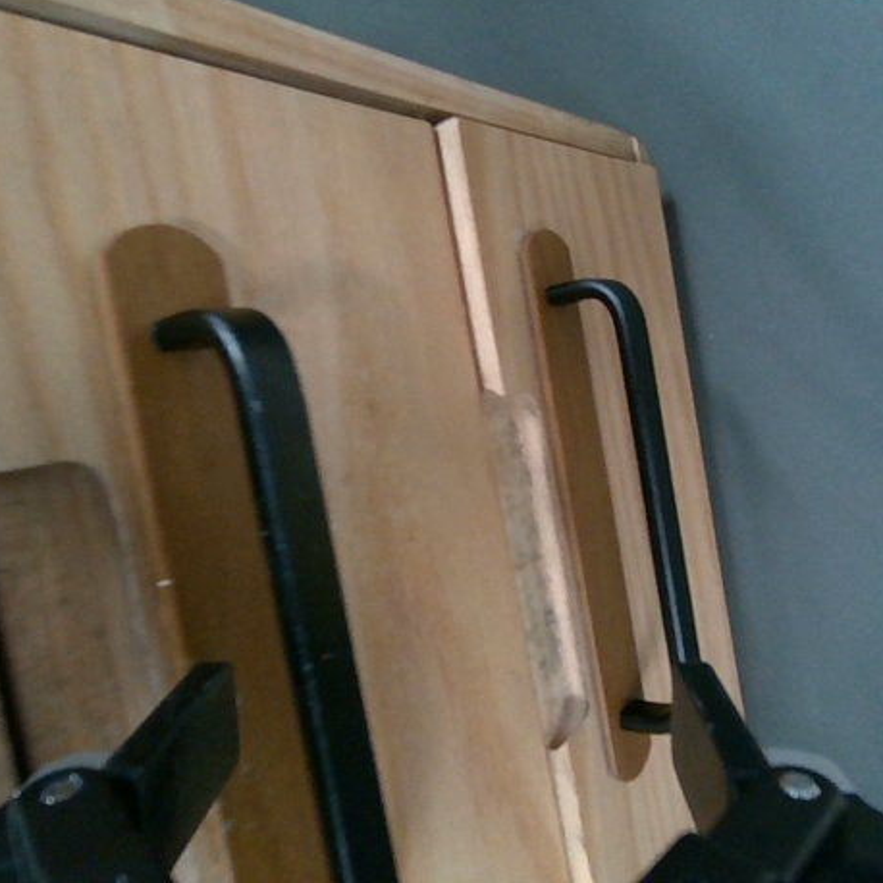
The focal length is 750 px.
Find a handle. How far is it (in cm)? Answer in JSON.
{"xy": [294, 521], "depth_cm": 13.3}
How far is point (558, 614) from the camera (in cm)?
25.8
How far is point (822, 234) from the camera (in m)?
0.329
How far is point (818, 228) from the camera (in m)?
0.330
